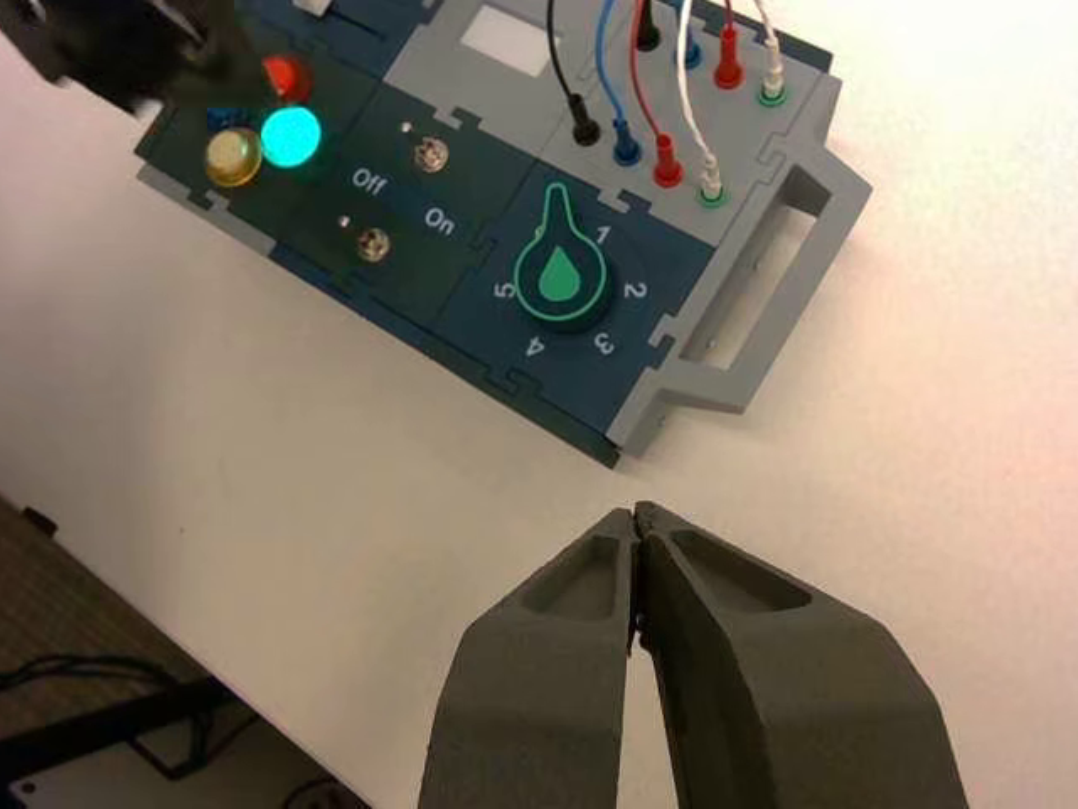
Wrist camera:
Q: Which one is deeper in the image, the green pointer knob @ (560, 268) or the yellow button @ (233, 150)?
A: The yellow button.
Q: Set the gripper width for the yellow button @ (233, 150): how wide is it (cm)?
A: Approx. 2.8 cm.
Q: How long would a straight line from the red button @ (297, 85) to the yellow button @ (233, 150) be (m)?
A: Approx. 0.048 m.
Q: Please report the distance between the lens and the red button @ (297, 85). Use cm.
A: Approx. 37.2 cm.
